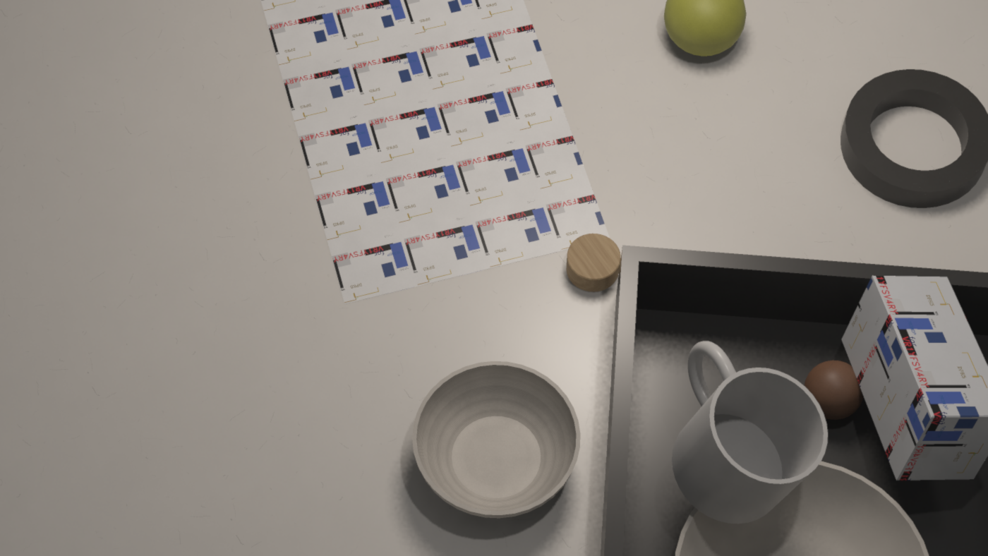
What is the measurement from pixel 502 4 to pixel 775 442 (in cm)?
46.4

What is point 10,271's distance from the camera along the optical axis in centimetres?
140.5

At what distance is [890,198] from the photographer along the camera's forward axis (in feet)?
4.697

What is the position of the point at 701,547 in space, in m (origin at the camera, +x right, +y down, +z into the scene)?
(0.142, 0.186, 1.268)

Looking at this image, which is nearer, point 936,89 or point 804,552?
point 804,552

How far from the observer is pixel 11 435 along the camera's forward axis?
133.8 cm

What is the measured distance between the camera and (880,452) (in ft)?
4.364

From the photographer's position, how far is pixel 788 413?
4.089 feet

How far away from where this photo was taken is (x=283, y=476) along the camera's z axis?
1323 millimetres

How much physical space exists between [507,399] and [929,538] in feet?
1.031

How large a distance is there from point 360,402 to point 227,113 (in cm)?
28.0

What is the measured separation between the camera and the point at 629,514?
1.306 m

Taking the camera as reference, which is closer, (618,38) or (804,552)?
(804,552)

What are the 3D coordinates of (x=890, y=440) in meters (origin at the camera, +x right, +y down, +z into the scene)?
(0.271, 0.111, 1.264)

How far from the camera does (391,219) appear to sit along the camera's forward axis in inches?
56.21

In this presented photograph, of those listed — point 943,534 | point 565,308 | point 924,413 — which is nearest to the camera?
point 924,413

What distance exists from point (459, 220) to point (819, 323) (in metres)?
0.286
